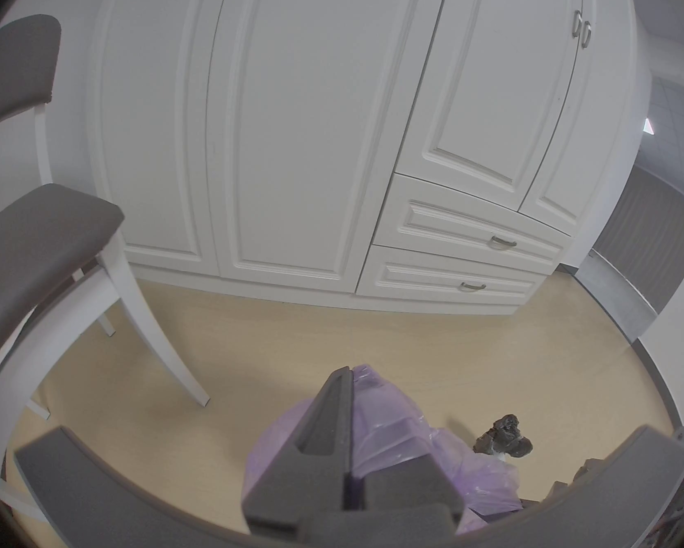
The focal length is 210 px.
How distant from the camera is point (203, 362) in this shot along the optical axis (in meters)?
0.461

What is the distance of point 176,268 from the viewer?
54.5 centimetres

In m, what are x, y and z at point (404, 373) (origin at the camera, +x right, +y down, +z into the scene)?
(0.171, 0.278, 0.547)

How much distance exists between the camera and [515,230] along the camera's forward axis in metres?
0.511

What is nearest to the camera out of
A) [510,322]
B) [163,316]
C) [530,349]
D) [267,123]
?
[267,123]

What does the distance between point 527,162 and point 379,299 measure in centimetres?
58.5

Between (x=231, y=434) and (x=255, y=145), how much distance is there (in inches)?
23.40

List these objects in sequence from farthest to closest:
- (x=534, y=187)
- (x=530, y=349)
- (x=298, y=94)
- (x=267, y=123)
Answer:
(x=530, y=349) → (x=534, y=187) → (x=267, y=123) → (x=298, y=94)

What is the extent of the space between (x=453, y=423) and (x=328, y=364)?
1.207 feet

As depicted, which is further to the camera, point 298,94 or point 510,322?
point 510,322

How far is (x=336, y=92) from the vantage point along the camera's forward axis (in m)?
0.310

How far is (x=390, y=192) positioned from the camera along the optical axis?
17.30 inches

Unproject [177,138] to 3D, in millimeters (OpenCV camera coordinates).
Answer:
(-351, -278, 329)

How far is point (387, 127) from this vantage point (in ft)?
1.160

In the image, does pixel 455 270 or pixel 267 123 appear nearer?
pixel 267 123

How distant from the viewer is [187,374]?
30.9 centimetres

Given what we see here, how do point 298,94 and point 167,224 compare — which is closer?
point 298,94

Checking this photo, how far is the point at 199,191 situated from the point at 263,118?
0.718ft

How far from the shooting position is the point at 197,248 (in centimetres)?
51.0

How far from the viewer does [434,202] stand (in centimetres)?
45.5

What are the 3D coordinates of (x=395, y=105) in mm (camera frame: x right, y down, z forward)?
(100, -320, 326)

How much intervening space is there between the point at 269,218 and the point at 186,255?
287mm

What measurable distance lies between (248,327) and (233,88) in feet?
1.879
